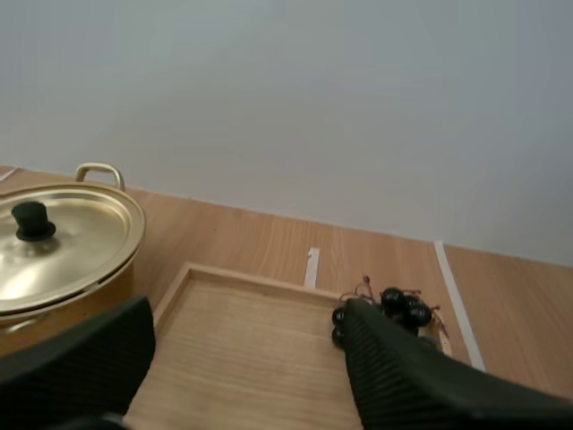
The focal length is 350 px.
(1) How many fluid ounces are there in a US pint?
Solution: 16 US fluid ounces
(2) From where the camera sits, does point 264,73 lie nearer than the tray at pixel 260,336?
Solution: no
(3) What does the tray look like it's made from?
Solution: It appears to be made of light-coloured wood.
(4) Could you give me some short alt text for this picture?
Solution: A gripper reaches over a tray holding a bunch of dark, round, grape-like items, with a covered pot to the left.
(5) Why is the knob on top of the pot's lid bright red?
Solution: It isn't red; it's black.
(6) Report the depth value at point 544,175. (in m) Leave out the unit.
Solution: 0.397
